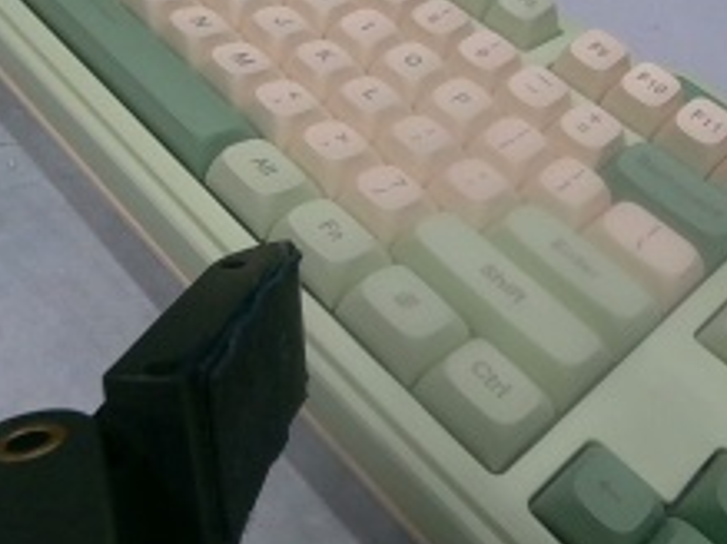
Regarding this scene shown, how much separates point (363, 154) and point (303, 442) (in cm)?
6.6

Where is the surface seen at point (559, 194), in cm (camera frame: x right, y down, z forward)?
(4.7, -1.9, 16.7)

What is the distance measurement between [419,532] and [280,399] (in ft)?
0.187

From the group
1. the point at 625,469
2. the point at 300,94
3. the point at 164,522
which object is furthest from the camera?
the point at 300,94

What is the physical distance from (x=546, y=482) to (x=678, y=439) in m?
0.030

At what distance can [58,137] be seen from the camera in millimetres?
200

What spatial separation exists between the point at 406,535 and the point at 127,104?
12.2 centimetres

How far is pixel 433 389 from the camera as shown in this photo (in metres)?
0.136

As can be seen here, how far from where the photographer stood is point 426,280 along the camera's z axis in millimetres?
153

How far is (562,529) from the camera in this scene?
0.122 metres

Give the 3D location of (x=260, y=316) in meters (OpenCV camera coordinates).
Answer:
(-0.011, 0.005, 0.085)

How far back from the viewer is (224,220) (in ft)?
0.536

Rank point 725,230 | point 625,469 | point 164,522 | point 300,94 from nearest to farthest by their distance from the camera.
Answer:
1. point 164,522
2. point 625,469
3. point 725,230
4. point 300,94

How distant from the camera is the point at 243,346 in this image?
0.081m

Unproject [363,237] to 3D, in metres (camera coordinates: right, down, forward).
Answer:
(0.001, -0.007, 0.155)

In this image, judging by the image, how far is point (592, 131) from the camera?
7.08 inches

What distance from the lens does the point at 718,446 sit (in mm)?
134

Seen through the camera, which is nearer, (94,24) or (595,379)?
(595,379)

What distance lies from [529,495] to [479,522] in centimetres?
1.0

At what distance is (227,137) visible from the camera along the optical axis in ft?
0.567

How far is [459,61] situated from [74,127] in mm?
99

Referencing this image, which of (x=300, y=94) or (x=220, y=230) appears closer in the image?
(x=220, y=230)
